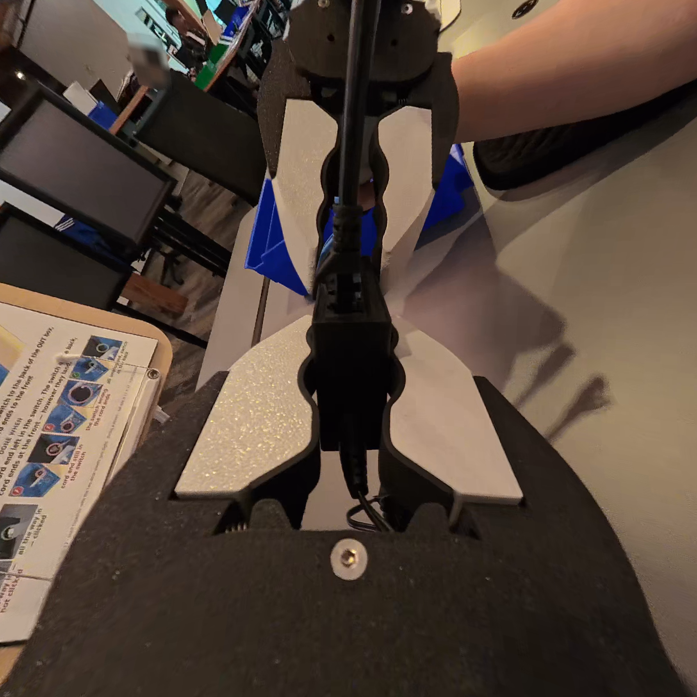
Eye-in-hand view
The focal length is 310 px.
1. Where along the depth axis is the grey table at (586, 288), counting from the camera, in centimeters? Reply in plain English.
It's roughly 24.8 cm from the lens.
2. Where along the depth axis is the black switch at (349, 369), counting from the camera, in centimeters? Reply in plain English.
It's roughly 9.5 cm from the lens.
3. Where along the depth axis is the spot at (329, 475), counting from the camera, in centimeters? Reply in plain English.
It's roughly 33.1 cm from the lens.
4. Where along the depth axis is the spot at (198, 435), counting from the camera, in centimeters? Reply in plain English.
It's roughly 7.5 cm from the lens.
